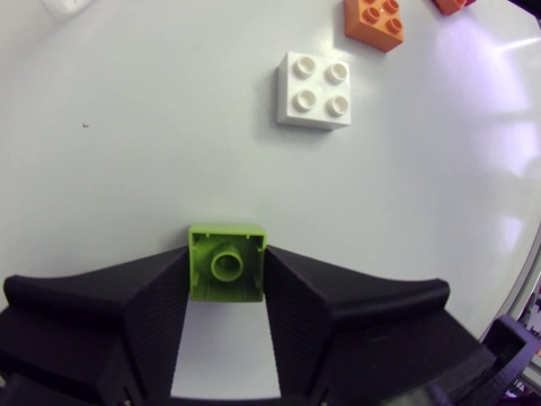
Between point (396, 274) and point (306, 43), the greater distance from the camera belongs to point (396, 274).
The camera depth at the green brick at (227, 262) is 10.5 cm.
Taking point (59, 332) as the reference, point (363, 31) is farther away by 8.2 cm.
The estimated depth of point (318, 26) from the camera is 11.9 cm.
The estimated depth of point (404, 108) from the camera is 13.7 cm.
